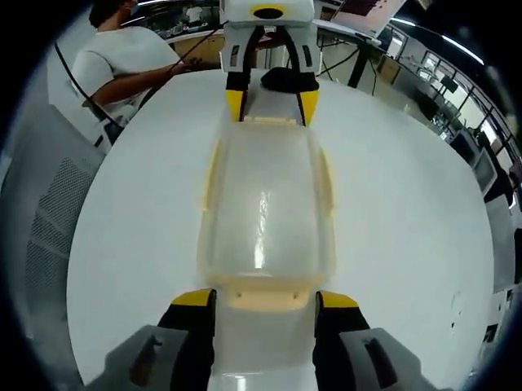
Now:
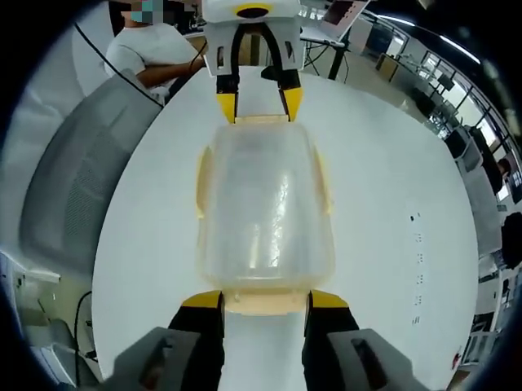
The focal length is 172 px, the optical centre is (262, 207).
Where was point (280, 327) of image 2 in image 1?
out of view
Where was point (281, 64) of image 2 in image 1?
moved
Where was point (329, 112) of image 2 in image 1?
[383, 165]
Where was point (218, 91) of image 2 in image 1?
moved
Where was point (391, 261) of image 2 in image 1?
out of view
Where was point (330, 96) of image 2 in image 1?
[373, 125]
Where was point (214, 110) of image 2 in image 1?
[168, 172]
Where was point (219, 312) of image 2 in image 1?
on the gripper
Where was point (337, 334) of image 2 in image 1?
on the gripper
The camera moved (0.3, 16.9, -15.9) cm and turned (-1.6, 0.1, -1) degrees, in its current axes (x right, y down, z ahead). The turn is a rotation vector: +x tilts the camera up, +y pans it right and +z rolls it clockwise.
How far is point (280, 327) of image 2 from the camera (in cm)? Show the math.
Same point in image 1: out of view, so can't triangulate
Depth ≈ 18.0 cm
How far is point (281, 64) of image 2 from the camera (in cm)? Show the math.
Same point in image 1: it moved, so can't triangulate
Depth ≈ 12.7 cm
